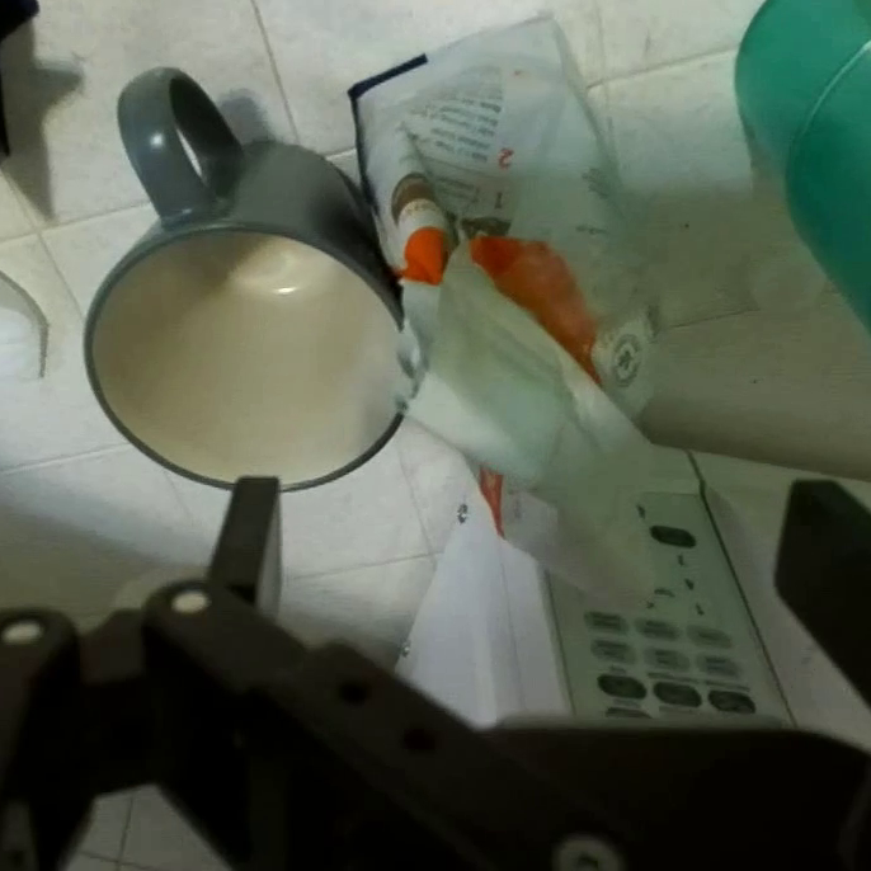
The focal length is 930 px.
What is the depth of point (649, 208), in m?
0.350
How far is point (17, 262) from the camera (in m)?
0.368
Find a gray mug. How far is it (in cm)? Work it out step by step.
Location: (250, 337)
Edges: (230, 486), (280, 142)
Apparent span = √((280 - 230)² + (486 - 142)²) = 348 px
Physical span ≈ 12.0 cm
Depth = focal length · physical span / apparent span = 930 · 12.0 / 348 = 32.1 cm
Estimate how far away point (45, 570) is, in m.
0.483
